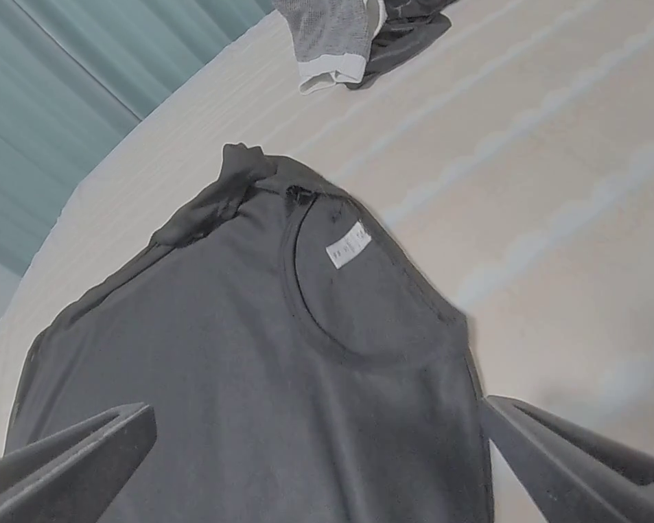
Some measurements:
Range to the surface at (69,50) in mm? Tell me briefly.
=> Around 1205 mm.
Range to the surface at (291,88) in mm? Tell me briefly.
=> Around 461 mm.
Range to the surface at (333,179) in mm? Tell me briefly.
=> Around 285 mm.
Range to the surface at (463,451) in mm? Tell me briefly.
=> Around 130 mm.
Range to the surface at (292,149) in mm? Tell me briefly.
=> Around 353 mm.
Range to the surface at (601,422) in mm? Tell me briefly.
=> Around 111 mm.
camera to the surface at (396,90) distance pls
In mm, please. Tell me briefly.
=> Roughly 309 mm from the viewpoint.
